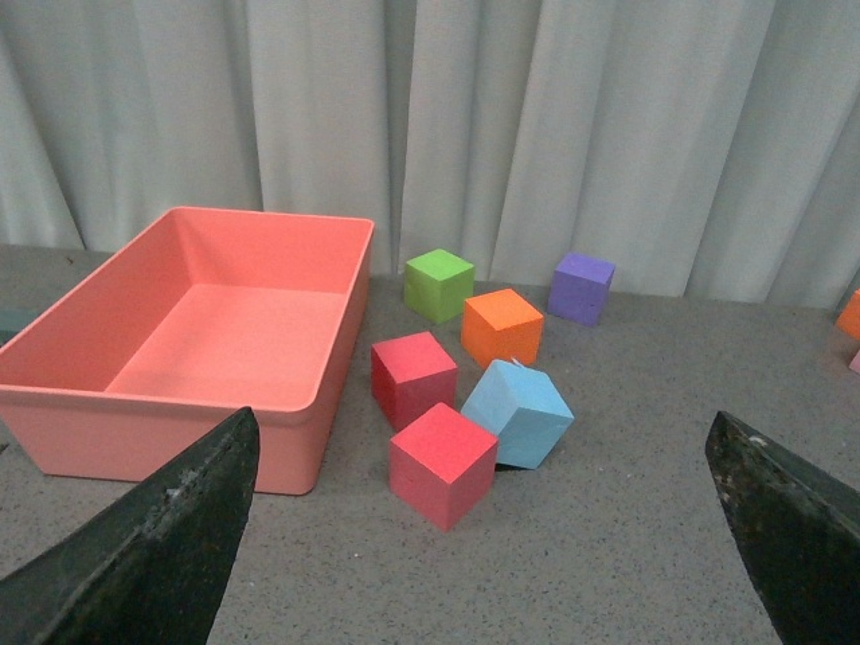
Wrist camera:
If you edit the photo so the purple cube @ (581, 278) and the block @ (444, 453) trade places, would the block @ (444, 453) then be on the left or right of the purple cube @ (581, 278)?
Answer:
right
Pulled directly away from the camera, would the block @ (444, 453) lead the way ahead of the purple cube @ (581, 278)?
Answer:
no
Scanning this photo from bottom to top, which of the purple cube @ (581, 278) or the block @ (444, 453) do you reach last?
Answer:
the purple cube
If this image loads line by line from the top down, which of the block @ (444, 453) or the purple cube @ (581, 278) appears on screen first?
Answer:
the purple cube
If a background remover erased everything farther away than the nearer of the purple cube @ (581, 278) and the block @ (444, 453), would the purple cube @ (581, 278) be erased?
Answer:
yes
